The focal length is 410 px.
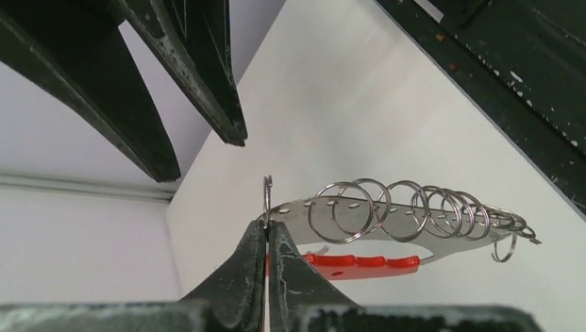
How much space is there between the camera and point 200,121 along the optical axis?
92.8 centimetres

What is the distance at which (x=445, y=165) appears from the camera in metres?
0.440

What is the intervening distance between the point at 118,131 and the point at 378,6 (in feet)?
1.631

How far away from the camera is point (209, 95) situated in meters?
0.133

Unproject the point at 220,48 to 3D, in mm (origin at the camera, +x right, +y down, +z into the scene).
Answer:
(-28, -44, 153)

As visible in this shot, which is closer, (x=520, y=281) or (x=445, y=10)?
(x=520, y=281)

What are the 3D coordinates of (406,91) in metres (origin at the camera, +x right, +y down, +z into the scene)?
(0.134, -0.088, 0.494)

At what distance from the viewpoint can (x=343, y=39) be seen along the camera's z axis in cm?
59.2

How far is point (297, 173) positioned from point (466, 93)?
0.894 feet

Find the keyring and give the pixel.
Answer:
(371, 263)

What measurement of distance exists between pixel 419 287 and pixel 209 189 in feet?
1.713

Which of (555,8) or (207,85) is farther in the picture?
(555,8)

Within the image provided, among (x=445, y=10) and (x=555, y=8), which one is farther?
(x=445, y=10)

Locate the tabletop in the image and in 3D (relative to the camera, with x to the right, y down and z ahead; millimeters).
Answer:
(398, 85), at (127, -98, 503)

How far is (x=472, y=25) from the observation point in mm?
436

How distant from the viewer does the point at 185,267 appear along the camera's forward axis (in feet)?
2.916

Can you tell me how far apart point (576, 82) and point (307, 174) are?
0.348 meters

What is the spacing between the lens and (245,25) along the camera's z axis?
0.804 m

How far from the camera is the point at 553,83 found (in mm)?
367
